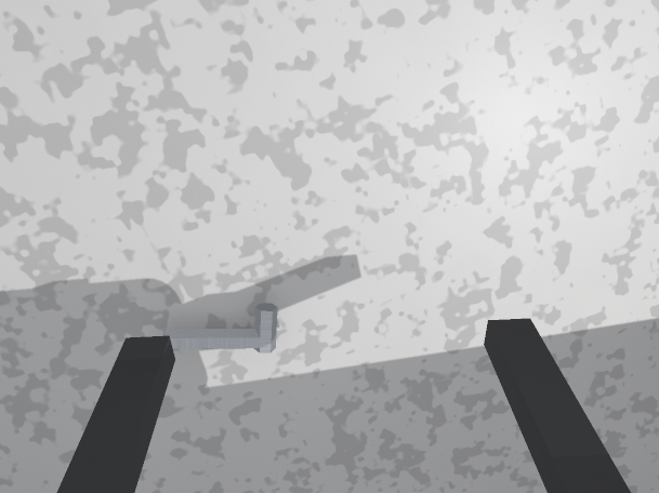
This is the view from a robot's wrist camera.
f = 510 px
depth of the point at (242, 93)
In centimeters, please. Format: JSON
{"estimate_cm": 18.5}

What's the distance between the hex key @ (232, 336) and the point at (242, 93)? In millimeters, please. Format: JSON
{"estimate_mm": 94}

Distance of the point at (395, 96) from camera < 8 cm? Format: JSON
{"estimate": false}

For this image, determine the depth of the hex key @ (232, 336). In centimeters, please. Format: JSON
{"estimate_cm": 20.5}

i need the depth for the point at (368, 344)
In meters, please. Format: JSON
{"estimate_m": 0.224}

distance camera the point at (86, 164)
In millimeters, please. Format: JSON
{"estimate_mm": 184}

